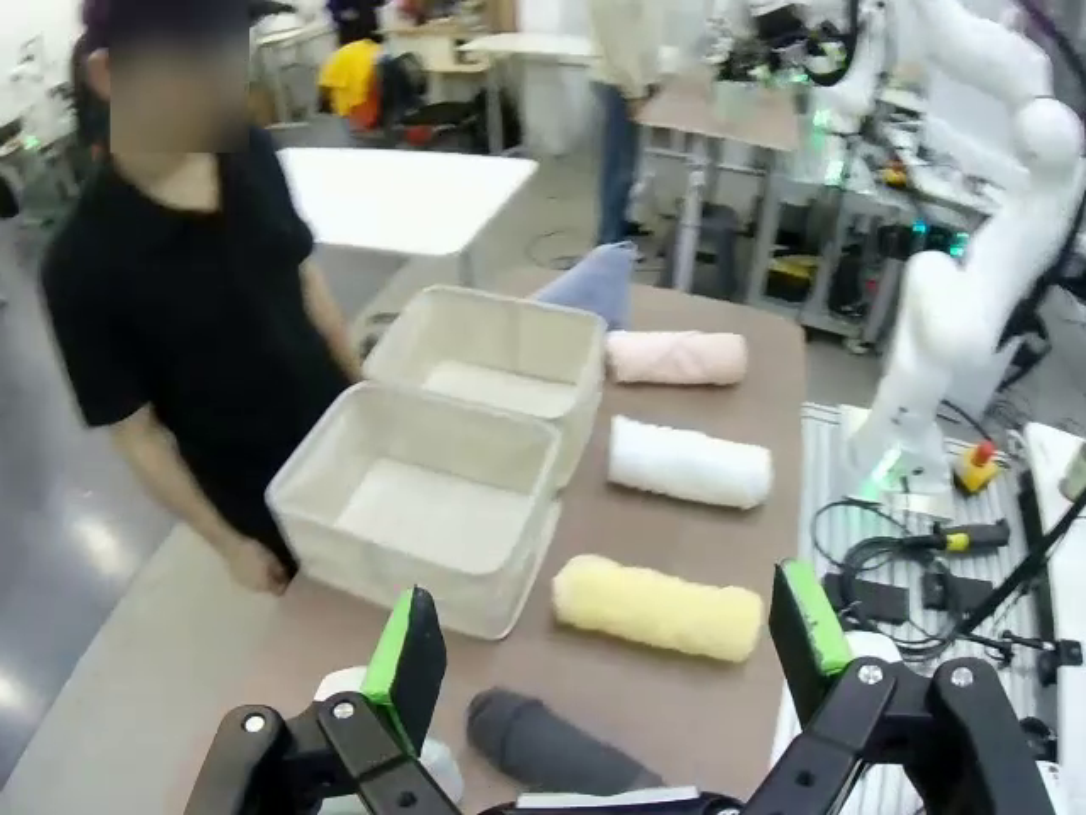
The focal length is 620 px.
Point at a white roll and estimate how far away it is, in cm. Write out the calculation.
Position in the image: (688, 466)
Edge pixels: (610, 449), (771, 482)
Span in the image = √((771 − 610)² + (482 − 449)²) = 164 px
Physical span ≈ 21.3 cm
Distance = focal length × physical span / span in the image = 620 × 21.3 / 164 = 80.5 cm
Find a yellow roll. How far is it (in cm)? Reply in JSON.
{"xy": [647, 607], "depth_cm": 61.4}
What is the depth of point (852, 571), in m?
0.857
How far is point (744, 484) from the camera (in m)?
0.740
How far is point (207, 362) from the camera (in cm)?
68.8
